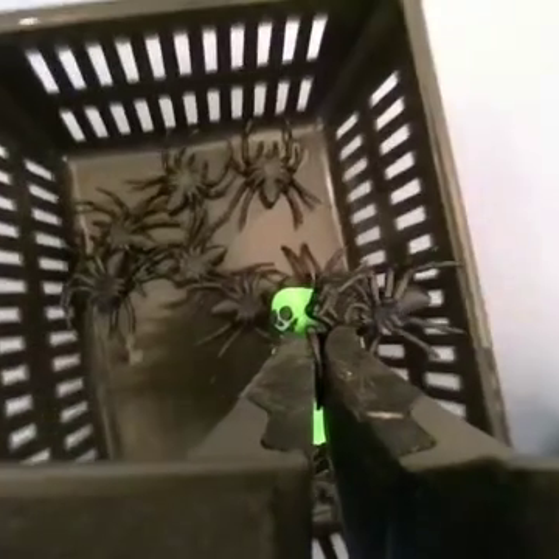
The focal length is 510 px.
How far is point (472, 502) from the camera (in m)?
0.042
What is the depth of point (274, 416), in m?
0.069
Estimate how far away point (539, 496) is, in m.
0.034
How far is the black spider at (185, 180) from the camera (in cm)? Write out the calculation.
Real size ≈ 2.1 cm
Endpoints: (161, 154), (205, 202)
Size in pixels = √((205 - 161)² + (202 - 154)²) = 65 px
Depth = focal length × real size / size in pixels = 510 × 2.1 / 65 = 16.5 cm
